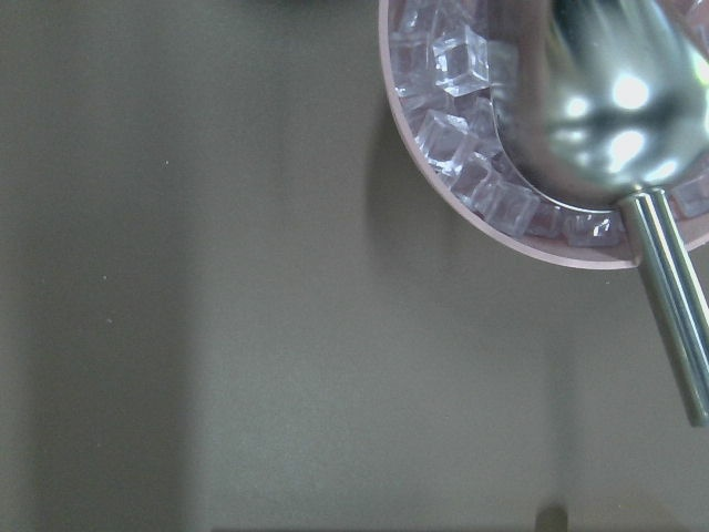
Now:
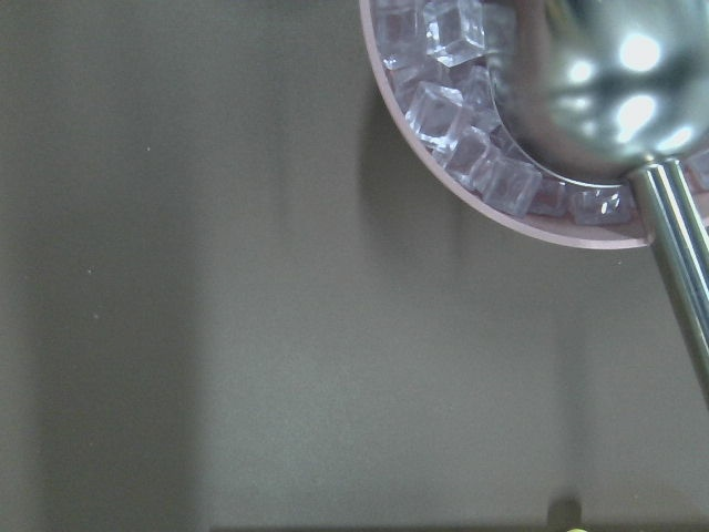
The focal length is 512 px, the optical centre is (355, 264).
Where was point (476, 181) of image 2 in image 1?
[478, 203]
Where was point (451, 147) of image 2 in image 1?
[456, 171]
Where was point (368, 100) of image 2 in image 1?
[376, 123]
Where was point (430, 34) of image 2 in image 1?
[439, 67]
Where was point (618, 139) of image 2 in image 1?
[610, 169]
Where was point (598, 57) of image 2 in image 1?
[593, 94]
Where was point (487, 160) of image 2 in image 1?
[489, 183]
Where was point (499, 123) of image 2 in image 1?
[500, 150]
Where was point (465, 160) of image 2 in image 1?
[469, 183]
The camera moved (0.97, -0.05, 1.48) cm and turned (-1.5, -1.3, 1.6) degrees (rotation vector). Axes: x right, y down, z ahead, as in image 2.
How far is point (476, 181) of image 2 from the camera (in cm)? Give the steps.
Same point in image 1: (478, 203)
Lens distortion: small
With the camera's turn undone = (478, 203) rotated by (1.5, 1.3, -1.6) degrees = (489, 185)
Disparity in x = 489 - 476 = 13 px
Pixels from centre = 489 - 355 = 134 px
Depth = (focal length * move right - pixels from centre * move ahead) / disparity = (512 * 0.97 - 134 * 1.48) / 13 = (496.64 - 198.32) / 13 = 298.32 / 13 = 22.9 cm
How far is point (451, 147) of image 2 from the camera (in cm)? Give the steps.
Same point in image 1: (456, 171)
Lens distortion: small
With the camera's turn undone = (456, 171) rotated by (1.5, 1.3, -1.6) degrees = (466, 154)
Disparity in x = 466 - 451 = 15 px
Pixels from centre = 466 - 355 = 111 px
Depth = (focal length * move right - pixels from centre * move ahead) / disparity = (512 * 0.97 - 111 * 1.48) / 15 = (496.64 - 164.28) / 15 = 332.36 / 15 = 22.2 cm
